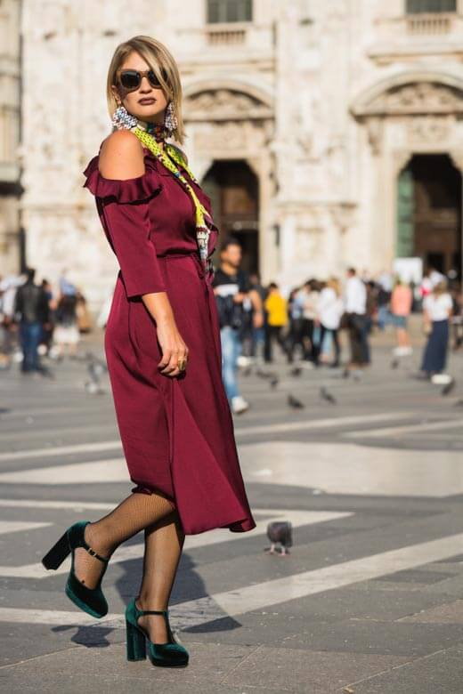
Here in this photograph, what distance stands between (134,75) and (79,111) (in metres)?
37.0

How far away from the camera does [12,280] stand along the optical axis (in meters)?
36.9

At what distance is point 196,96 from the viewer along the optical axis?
42094 millimetres

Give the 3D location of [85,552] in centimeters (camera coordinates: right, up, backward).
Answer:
(-48, -68, -565)

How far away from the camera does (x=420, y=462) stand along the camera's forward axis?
12109mm

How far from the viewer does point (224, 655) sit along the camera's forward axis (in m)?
5.71

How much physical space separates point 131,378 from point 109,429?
382 inches

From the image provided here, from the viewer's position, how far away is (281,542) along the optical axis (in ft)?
25.7

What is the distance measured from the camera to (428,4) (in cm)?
4062

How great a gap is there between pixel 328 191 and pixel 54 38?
7896 mm

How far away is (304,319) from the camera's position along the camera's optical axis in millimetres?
29156

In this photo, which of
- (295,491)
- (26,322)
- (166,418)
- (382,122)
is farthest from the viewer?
(382,122)

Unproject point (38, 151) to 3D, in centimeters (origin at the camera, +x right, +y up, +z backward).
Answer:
(-477, 483, -4222)

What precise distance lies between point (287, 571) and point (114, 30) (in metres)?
35.1

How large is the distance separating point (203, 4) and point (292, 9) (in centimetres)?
334

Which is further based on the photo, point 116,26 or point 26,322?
point 116,26

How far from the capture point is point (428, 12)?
40562 millimetres

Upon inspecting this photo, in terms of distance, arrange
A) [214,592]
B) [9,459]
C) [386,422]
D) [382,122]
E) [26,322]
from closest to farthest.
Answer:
[214,592] → [9,459] → [386,422] → [26,322] → [382,122]

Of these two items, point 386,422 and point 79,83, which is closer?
point 386,422

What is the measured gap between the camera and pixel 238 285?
16.7m

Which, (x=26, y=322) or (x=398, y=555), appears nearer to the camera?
(x=398, y=555)

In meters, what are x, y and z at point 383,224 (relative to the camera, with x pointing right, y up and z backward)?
(3.66, 2.95, -41.16)

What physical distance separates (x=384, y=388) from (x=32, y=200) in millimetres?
22241
